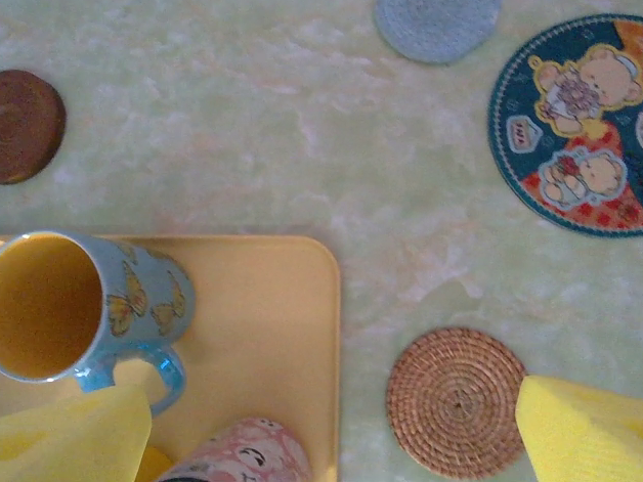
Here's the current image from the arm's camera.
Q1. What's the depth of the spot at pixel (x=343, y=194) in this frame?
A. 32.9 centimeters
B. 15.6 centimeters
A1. A.

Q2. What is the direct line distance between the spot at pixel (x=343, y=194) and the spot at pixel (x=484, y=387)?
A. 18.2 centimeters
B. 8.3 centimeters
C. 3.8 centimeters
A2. A.

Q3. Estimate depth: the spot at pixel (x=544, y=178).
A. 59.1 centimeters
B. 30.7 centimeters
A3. B.

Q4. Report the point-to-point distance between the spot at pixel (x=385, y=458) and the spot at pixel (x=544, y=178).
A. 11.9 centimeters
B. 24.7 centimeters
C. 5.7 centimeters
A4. B.

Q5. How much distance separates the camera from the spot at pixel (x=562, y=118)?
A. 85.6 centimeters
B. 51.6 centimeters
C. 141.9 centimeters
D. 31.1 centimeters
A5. D.

